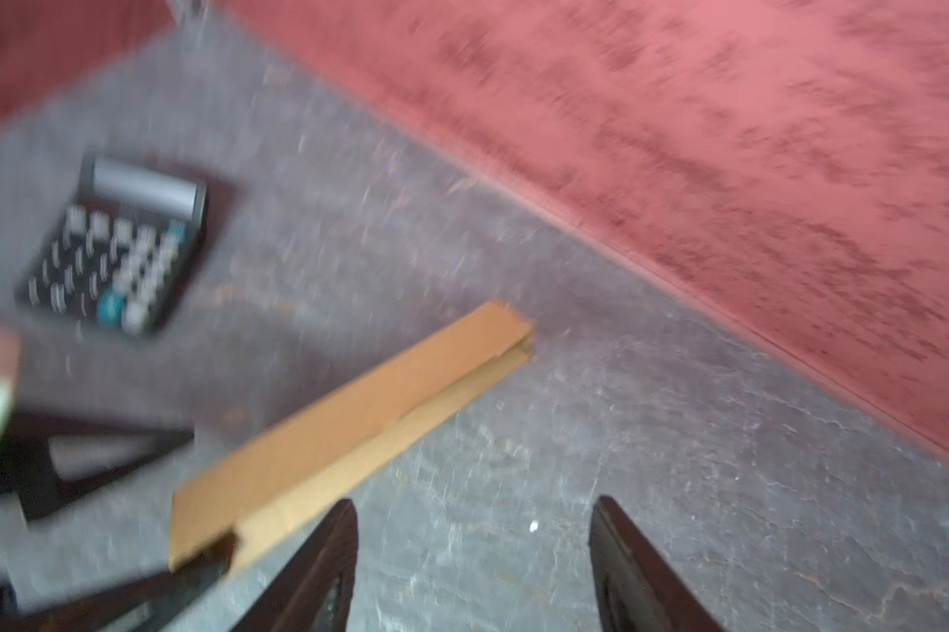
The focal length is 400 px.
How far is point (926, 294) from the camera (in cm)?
33.9
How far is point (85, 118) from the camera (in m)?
0.429
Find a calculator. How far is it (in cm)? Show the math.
Location: (121, 244)
Edge pixels: (83, 321), (155, 167)
Size in pixels = sqrt((155 - 83)^2 + (321 - 167)^2) = 170 px
True size: about 14.2 cm
Distance = focal length * true size / size in pixels = 400 * 14.2 / 170 = 33.4 cm
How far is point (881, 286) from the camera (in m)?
0.352
